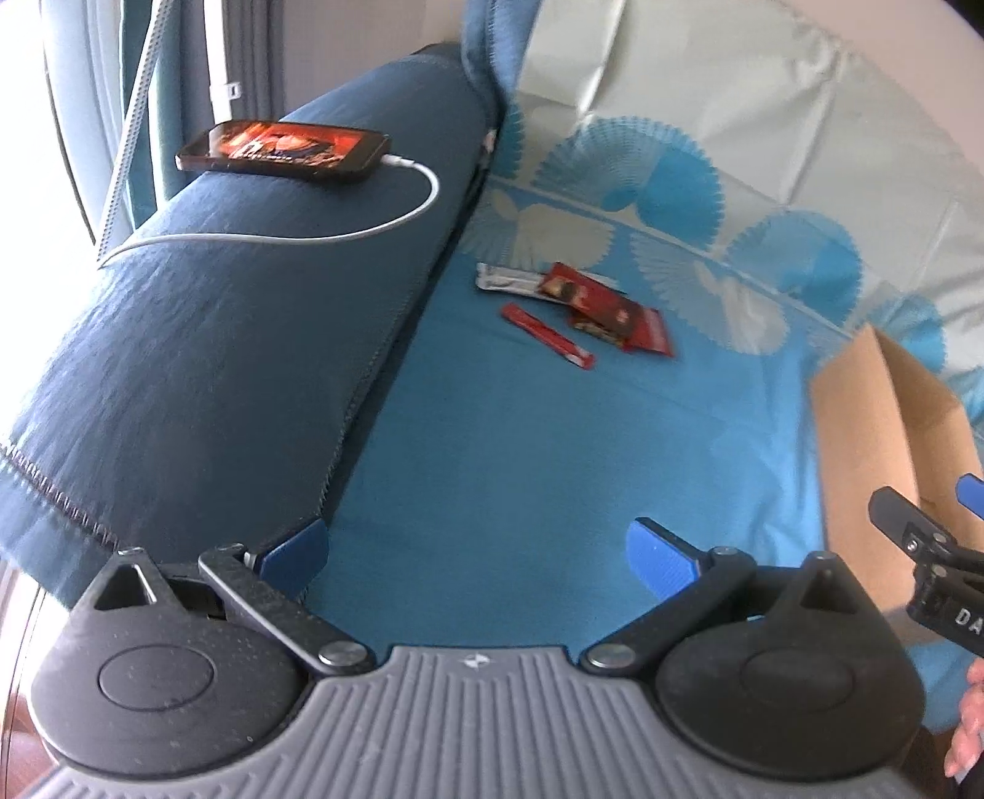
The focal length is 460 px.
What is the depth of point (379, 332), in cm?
36.3
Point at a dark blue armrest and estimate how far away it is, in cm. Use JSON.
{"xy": [216, 345], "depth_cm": 20.5}
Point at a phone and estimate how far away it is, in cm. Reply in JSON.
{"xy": [283, 148], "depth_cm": 27.8}
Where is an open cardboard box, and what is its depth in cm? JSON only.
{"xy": [874, 431], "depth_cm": 36.9}
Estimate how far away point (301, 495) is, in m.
0.26
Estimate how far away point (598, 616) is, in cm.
32.2
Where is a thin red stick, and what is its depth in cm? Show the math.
Location: (546, 337)
Endpoints: (503, 307), (592, 366)
Span in the image = sqrt((592 - 503)^2 + (366 - 307)^2) = 107 px
Real span ≈ 11.1 cm
Depth = focal length * real span / span in the image = 460 * 11.1 / 107 = 47.7 cm
